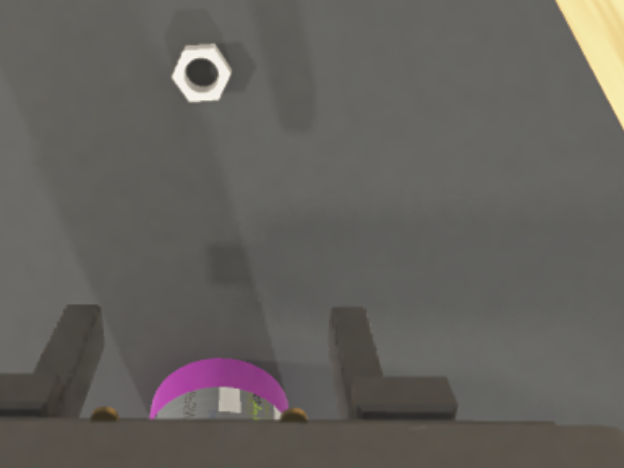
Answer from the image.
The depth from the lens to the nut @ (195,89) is 18 cm.
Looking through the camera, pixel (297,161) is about 20 cm away.
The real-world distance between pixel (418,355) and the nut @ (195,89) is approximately 11 cm.
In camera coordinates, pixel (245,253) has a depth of 21 cm.
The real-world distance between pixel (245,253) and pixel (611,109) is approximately 11 cm.
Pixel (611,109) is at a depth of 20 cm.
